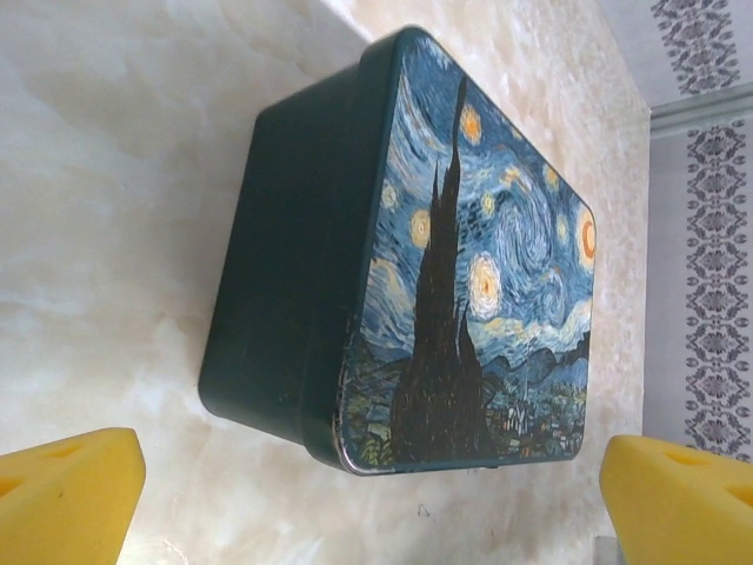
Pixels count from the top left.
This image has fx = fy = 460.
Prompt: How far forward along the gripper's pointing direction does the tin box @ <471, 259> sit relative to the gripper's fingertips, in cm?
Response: 7.4

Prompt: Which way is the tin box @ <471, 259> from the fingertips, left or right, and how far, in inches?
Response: 1.3 to the right

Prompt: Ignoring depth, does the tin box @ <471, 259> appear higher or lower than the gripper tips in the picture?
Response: higher

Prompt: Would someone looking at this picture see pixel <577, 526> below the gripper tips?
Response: yes

